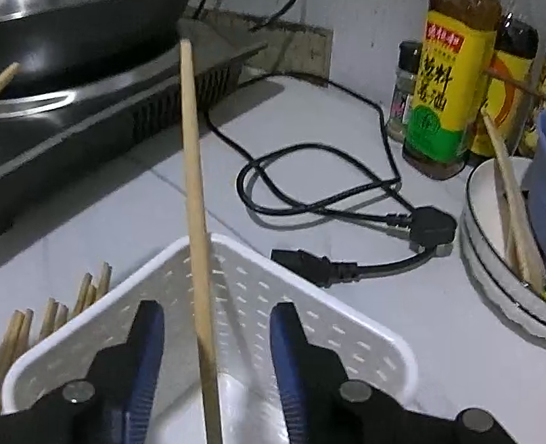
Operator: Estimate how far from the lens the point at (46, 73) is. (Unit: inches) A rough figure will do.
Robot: 12 in.
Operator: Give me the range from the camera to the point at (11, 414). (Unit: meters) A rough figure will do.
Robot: 0.07 m.
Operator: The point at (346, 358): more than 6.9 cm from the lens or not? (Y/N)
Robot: Y.
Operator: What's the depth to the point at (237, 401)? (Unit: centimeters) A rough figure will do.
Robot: 22 cm.
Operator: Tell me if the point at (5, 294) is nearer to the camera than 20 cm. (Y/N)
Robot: N.
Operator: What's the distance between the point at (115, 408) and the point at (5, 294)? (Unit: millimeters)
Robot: 254 mm.
